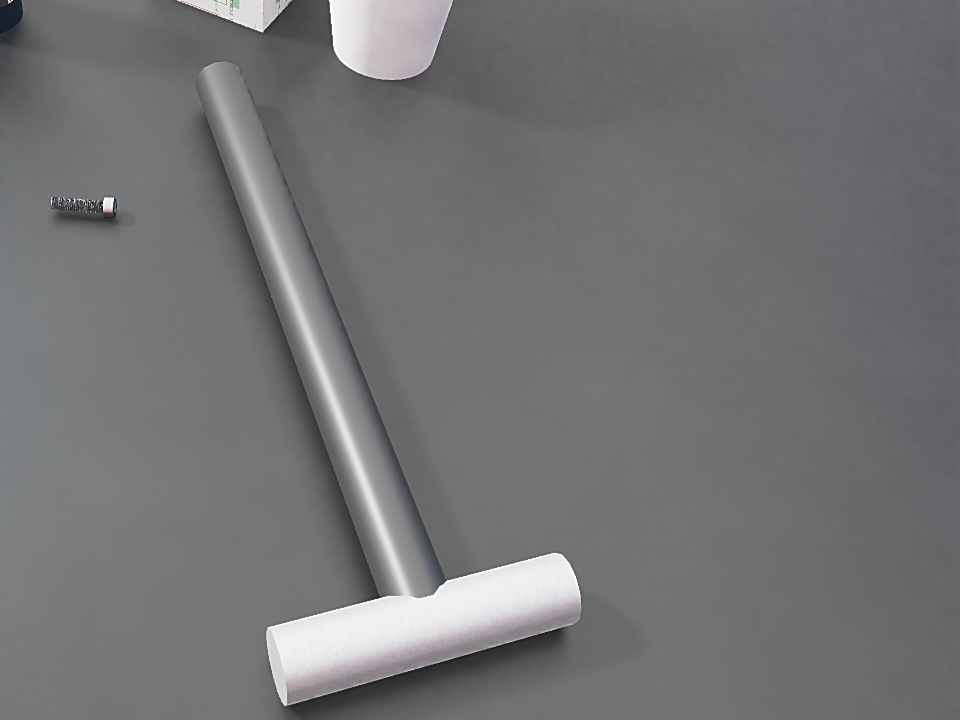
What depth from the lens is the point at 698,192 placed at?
63.4 centimetres

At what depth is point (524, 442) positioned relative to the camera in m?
0.511

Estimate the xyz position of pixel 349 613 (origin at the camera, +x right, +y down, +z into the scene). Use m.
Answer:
(-0.045, 0.088, 0.420)

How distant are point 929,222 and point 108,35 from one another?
1.465 feet

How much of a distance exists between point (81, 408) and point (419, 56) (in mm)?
273

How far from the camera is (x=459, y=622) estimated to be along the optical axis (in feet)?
1.393

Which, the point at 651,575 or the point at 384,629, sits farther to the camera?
the point at 651,575

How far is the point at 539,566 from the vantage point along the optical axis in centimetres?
44.3

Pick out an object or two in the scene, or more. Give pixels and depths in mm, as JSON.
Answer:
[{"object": "bolt", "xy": [86, 205], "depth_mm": 548}]

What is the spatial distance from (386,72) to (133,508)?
293mm

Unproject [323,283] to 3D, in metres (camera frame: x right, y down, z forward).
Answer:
(-0.067, -0.033, 0.520)

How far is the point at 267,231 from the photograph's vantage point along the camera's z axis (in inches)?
20.96

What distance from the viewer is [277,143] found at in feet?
1.986

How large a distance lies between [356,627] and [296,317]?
145 millimetres

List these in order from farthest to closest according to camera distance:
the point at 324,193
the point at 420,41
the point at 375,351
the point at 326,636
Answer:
the point at 420,41 → the point at 324,193 → the point at 375,351 → the point at 326,636

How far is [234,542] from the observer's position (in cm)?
45.8

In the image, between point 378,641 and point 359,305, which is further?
point 359,305

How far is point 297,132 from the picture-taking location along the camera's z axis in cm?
61.3
